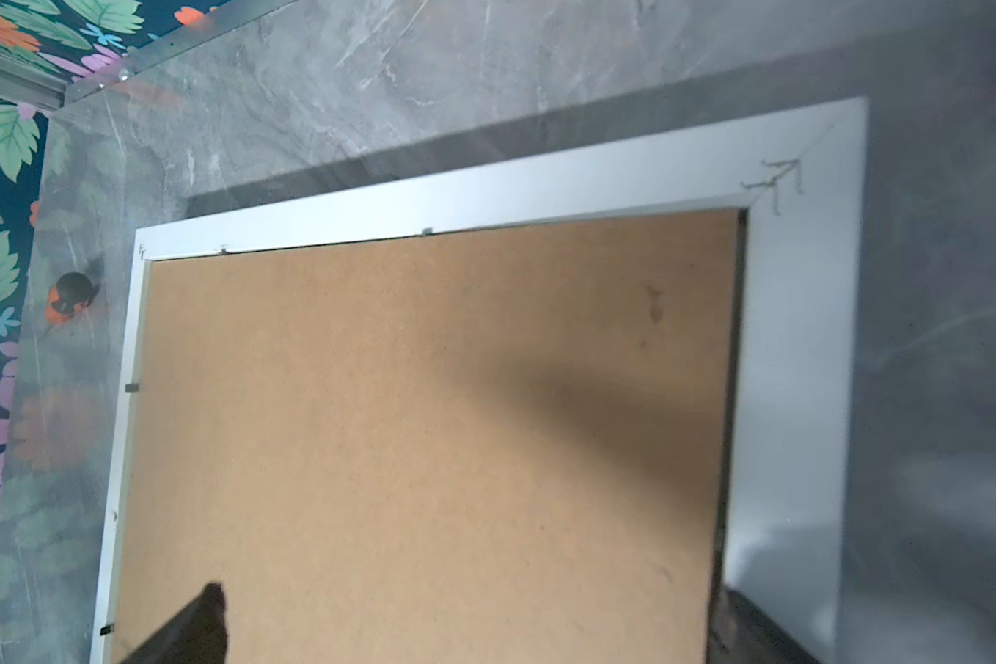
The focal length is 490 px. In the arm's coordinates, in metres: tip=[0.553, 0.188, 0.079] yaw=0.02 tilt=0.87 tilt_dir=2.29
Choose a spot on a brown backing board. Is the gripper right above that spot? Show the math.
Brown backing board: pixel (429, 426)
Going straight down, the gripper lands at: (558, 566)
Offset right in the picture ≈ -0.040 m
Offset up in the picture ≈ 0.034 m
Picture right, in the arm's axes = (cos(yaw), sin(yaw)) = (cos(0.02), sin(0.02)) = (1.000, 0.020)
Picture up, in the arm's axes = (-sin(yaw), cos(yaw)) = (-0.020, 1.000)
Move = offset right × picture right + offset up × picture up = -0.040 × (1.000, 0.020) + 0.034 × (-0.020, 1.000) = (-0.041, 0.033) m
New position = tip + move = (0.553, 0.188) + (-0.041, 0.033) = (0.512, 0.221) m
Length of the move = √((-0.041)² + 0.033²) = 0.053 m
Lined up (within 0.02 m)? 0.053 ≥ 0.02, so no
